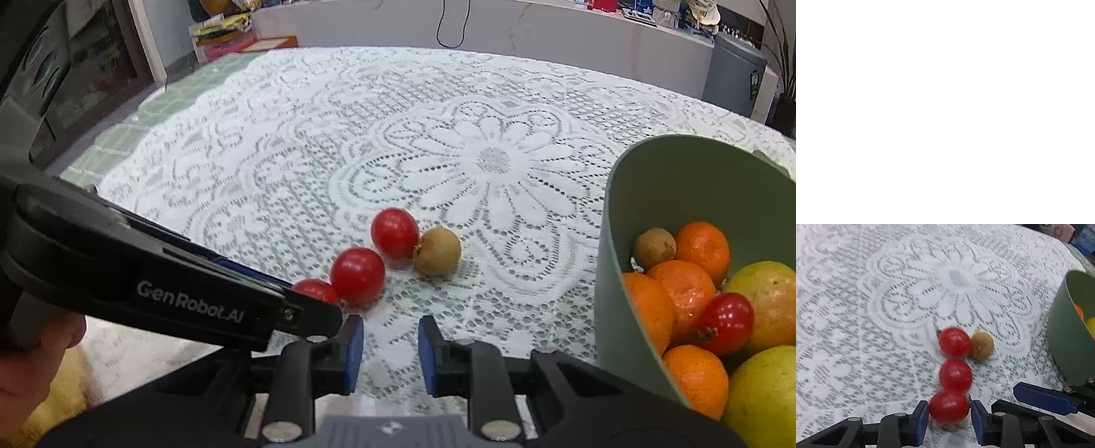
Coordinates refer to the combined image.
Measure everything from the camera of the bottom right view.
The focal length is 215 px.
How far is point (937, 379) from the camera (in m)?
0.20
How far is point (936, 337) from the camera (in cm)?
22.2
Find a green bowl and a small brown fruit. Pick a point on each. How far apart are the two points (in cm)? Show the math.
Green bowl: at (1066, 323), depth ~ 20.3 cm
Small brown fruit: at (982, 345), depth ~ 20.6 cm
Gap across the image ~ 9.5 cm
Depth gap = 20.6 - 20.3 = 0.3 cm
Straight-line distance = sqrt(gap across the image**2 + depth gap**2) = sqrt(9.5**2 + 0.3**2) = 9.5 cm
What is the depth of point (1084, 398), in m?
0.14
